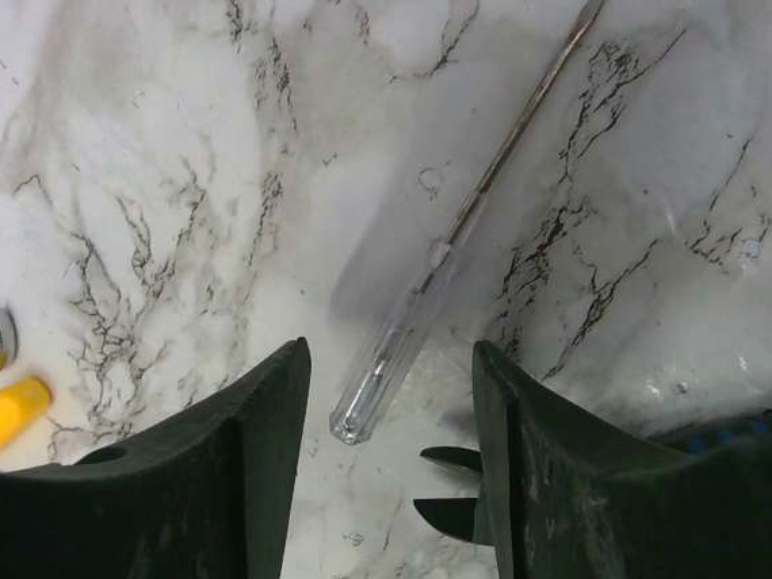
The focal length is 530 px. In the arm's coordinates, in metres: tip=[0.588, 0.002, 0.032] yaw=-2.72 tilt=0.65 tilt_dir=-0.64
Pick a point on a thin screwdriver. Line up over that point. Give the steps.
Thin screwdriver: pixel (375, 375)
Where the gripper would land: (402, 339)
Offset right in the picture ≈ -0.009 m
Offset up in the picture ≈ -0.013 m
Picture right, in the arm's axes = (cos(yaw), sin(yaw)) = (cos(-2.72), sin(-2.72)) = (-0.912, -0.409)
Picture up, in the arm's axes = (-sin(yaw), cos(yaw)) = (0.409, -0.912)
Move = offset right · picture right + offset up · picture up = -0.009 · (-0.912, -0.409) + (-0.013) · (0.409, -0.912) = (0.003, 0.016) m
Target = tip + move = (0.588, 0.002) + (0.003, 0.016) = (0.591, 0.018) m
Length of the move = √(0.003² + 0.016²) = 0.016 m
Lined up before the move (within 0.02 m)? 0.016 < 0.02, so yes
